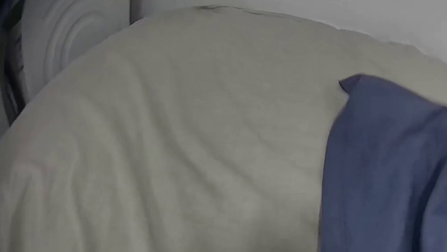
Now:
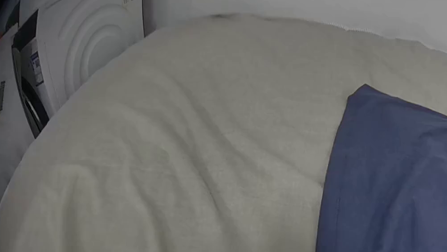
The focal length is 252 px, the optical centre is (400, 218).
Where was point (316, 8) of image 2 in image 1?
[308, 4]
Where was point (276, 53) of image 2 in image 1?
[257, 45]
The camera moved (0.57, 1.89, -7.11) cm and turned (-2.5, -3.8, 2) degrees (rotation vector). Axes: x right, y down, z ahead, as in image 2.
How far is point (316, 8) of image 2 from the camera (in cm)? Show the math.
In image 1: (308, 4)
Lens distortion: too large to triangulate
Depth ≈ 72.0 cm
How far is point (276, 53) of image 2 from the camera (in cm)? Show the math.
In image 1: (257, 45)
Lens distortion: too large to triangulate
Depth ≈ 44.6 cm
